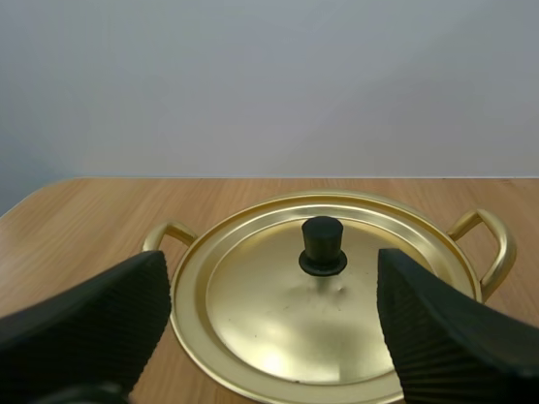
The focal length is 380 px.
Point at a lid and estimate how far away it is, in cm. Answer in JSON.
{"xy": [274, 312], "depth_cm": 18.6}
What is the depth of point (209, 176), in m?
0.458
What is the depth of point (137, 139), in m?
0.436
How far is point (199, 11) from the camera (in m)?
0.358
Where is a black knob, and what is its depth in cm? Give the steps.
Location: (322, 258)
Endpoints: (322, 216), (322, 275)
Size in the image = 275 - 216 = 59 px
True size ≈ 3.2 cm
Distance from the camera = focal length · true size / size in the image = 380 · 3.2 / 59 = 20.6 cm
